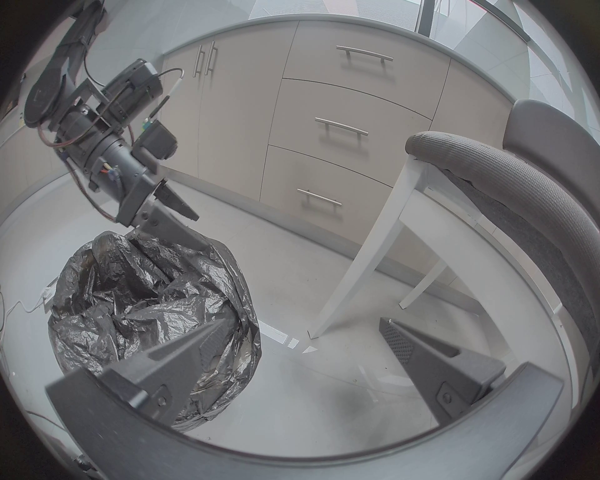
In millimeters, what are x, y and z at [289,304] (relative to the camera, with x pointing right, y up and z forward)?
(-31, -180, 435)

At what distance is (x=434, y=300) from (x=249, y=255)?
32.06 inches

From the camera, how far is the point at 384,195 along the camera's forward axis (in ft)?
1.47

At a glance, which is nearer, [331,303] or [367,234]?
[331,303]

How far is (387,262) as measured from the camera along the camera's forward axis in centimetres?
60.9

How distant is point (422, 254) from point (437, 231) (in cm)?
47.3

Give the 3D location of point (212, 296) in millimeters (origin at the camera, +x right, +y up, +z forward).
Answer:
(-73, -46, 120)

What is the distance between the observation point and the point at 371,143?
389 mm

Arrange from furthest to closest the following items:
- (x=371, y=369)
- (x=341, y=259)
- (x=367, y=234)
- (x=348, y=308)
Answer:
(x=341, y=259) → (x=367, y=234) → (x=348, y=308) → (x=371, y=369)

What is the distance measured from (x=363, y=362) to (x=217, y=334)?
0.42 metres

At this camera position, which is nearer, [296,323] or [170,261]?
[170,261]

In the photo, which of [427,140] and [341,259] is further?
[341,259]

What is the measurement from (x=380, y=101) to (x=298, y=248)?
55.6cm

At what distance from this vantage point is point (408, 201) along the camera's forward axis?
0.504 feet

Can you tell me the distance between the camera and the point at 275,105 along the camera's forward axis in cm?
41.7

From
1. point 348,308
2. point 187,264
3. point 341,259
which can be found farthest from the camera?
point 341,259

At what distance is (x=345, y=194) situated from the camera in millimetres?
496

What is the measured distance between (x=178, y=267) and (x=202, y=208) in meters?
0.64

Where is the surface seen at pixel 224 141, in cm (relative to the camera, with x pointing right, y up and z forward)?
(-30.0, 39.0, 54.2)

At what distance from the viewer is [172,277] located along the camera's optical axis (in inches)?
6.46

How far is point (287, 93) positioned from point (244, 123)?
0.618 feet

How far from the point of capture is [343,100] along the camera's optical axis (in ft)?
1.15

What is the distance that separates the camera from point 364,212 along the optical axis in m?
0.50
